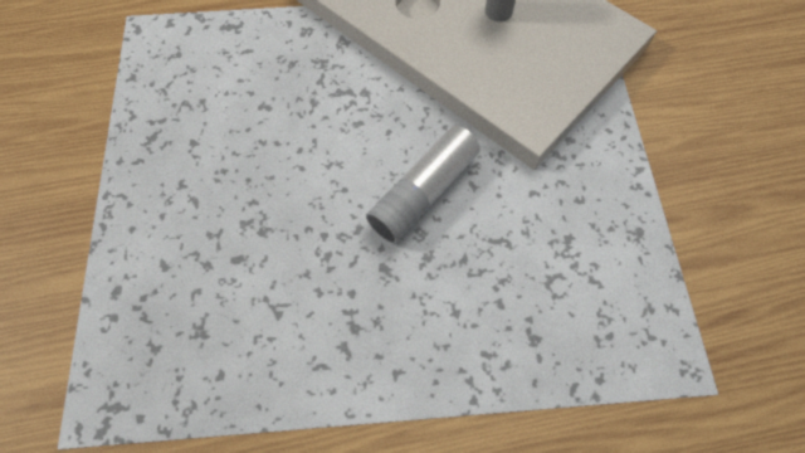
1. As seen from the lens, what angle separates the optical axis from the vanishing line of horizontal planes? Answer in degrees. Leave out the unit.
65
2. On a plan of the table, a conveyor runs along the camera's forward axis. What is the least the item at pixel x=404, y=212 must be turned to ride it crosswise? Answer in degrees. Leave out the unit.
50
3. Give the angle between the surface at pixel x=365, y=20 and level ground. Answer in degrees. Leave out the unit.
0
